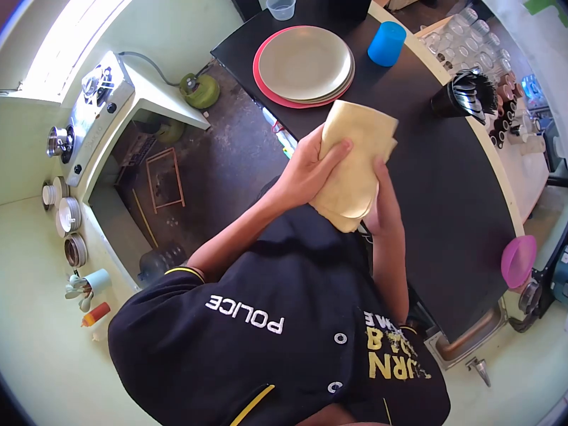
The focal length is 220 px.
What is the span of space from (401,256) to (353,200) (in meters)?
0.158

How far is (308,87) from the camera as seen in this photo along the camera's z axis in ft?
1.252

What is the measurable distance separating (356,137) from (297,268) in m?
0.192

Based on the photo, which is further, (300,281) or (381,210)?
(381,210)

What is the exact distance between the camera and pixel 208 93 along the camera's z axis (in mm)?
1286

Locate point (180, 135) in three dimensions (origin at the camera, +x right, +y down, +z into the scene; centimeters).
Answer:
(-83.8, -61.9, 154.2)

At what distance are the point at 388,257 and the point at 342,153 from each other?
0.202 m

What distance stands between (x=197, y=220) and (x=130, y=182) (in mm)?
849

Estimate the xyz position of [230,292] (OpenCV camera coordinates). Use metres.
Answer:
(-0.058, 0.084, 0.218)

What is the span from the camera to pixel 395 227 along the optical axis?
1.048 ft

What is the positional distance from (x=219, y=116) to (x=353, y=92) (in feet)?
4.294

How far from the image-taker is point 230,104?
4.720 feet

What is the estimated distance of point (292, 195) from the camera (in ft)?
0.983

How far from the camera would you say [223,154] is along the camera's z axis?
5.080 feet

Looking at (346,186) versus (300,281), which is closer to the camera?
(300,281)

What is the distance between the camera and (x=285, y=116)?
44.2 cm

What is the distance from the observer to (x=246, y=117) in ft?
4.796

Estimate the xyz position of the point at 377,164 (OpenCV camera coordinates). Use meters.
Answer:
(0.126, -0.066, 0.272)

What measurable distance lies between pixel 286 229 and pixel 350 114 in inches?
9.82

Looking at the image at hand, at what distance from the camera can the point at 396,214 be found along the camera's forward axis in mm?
314
